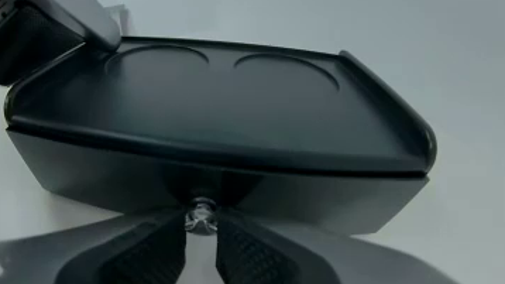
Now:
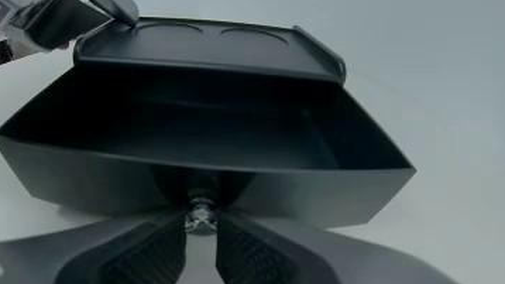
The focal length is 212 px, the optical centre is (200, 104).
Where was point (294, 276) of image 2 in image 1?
on the gripper
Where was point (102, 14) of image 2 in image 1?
[70, 36]
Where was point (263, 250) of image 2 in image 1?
on the gripper
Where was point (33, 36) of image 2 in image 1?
out of view
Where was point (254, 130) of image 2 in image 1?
hidden
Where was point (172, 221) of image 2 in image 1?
on the gripper
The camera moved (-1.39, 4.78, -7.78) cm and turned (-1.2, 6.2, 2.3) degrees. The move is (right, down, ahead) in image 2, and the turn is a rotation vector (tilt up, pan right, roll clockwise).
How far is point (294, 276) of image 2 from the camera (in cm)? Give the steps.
In image 1: it moves with the camera, so can't triangulate
Estimated depth ≈ 5.2 cm
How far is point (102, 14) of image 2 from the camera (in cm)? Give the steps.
In image 1: (70, 36)
Lens distortion: too large to triangulate
Estimated depth ≈ 22.9 cm
